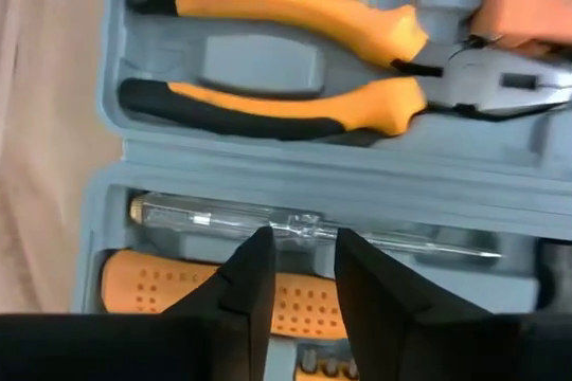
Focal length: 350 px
To make the yellow-handled pliers at pixel (484, 83) bump the orange dotted handle at pixel (147, 280) by a sideways shove, should the shove go leftward or rightward, as the camera sees it? leftward
In a mirror-image copy of this picture, where would the yellow-handled pliers at pixel (484, 83) be relative to the orange dotted handle at pixel (147, 280): left or right? left
